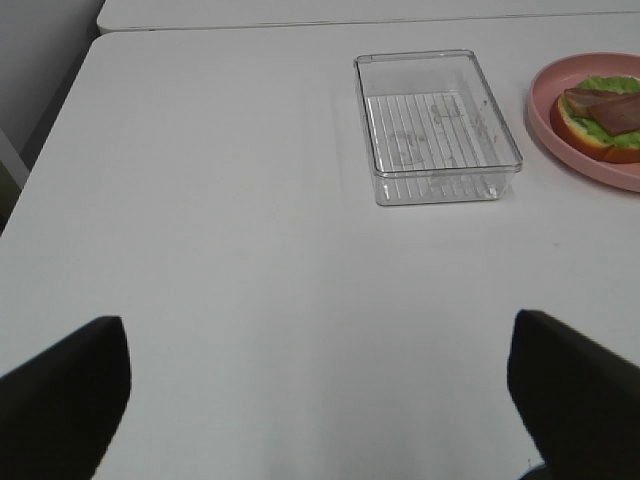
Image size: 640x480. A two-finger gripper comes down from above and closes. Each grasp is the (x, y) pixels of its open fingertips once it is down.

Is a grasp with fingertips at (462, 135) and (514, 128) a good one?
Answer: Yes

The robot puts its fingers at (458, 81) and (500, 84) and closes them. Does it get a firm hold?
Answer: No

